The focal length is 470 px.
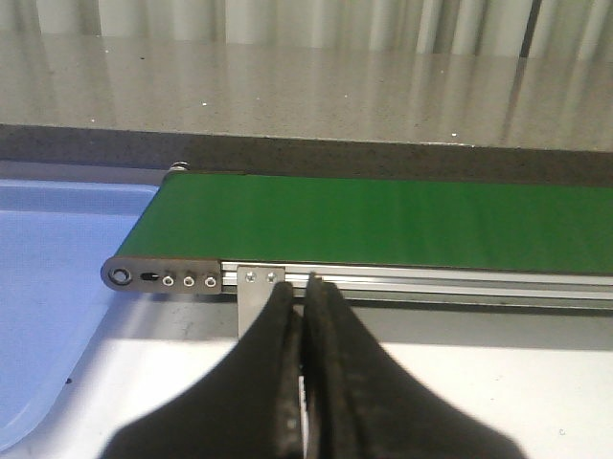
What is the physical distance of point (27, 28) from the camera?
1.070 m

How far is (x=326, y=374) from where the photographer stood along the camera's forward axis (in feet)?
0.275

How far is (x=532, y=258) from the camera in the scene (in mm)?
345

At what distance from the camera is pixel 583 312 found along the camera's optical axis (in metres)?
0.400

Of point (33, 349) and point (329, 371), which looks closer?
point (329, 371)

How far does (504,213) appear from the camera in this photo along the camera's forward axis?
40.7cm

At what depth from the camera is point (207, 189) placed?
42.9cm

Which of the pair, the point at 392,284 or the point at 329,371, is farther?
the point at 392,284

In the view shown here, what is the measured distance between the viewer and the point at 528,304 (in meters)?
0.345

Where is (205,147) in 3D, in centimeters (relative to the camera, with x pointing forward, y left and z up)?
(50.1, 10.9, 6.5)

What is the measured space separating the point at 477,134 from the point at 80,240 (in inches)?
17.18

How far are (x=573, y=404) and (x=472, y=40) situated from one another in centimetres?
94.6

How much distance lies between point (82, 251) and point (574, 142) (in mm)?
523

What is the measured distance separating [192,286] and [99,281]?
0.129 meters

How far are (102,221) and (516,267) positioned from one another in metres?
0.406

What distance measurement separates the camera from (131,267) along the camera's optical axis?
32.5 centimetres

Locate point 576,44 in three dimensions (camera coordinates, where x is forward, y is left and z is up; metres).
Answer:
(1.081, -0.614, 0.375)

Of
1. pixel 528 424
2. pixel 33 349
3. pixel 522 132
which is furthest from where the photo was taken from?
pixel 522 132

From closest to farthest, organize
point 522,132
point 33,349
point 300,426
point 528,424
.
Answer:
point 300,426 < point 528,424 < point 33,349 < point 522,132

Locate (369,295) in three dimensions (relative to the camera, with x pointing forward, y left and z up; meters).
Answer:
(0.338, -0.045, -0.063)

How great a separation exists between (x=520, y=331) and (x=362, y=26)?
0.858 meters

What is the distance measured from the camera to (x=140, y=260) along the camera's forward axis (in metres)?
0.323

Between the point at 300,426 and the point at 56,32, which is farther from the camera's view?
the point at 56,32
